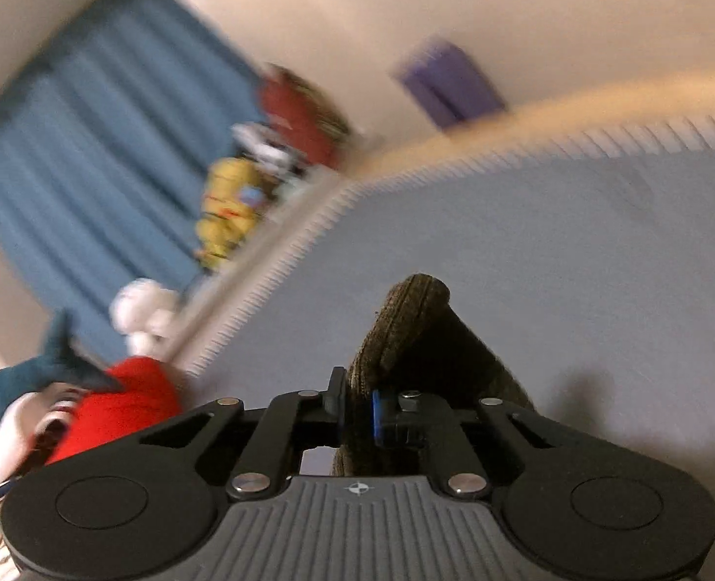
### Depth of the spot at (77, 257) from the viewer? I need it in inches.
56.9in

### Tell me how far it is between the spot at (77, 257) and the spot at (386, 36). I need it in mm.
1694mm

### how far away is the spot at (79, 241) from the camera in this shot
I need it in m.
1.437m

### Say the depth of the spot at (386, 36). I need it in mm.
1003mm

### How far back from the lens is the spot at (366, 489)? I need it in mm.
57mm

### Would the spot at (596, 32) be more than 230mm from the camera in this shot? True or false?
true

